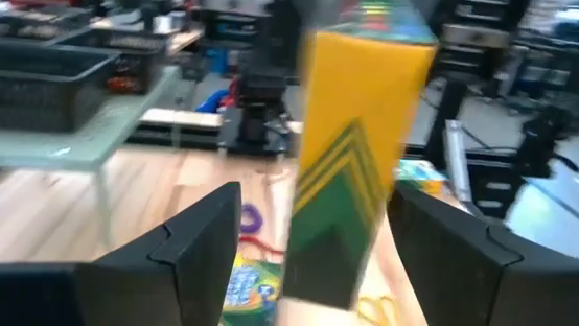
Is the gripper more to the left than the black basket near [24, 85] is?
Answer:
no
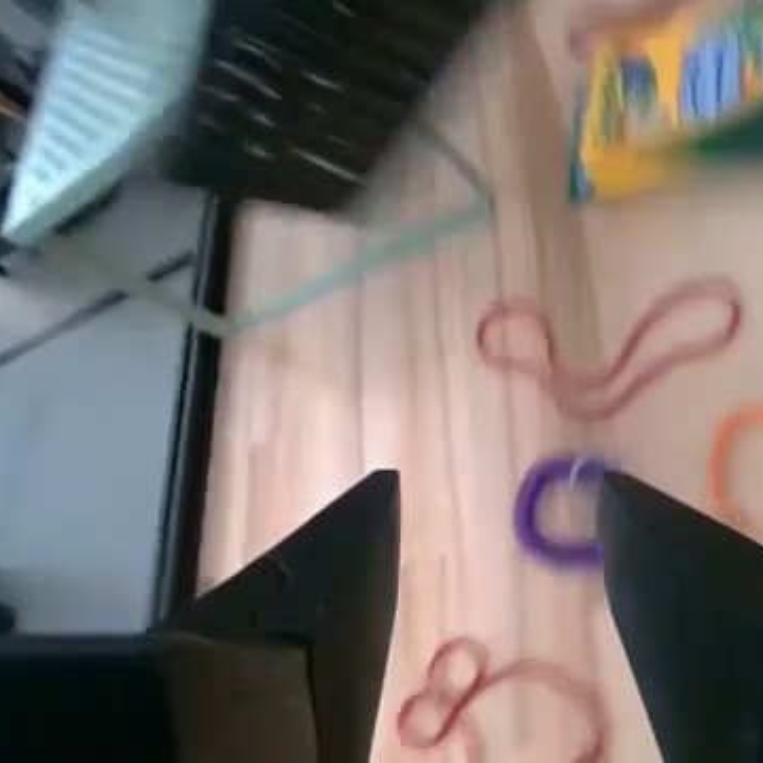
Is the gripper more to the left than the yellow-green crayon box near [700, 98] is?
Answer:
yes
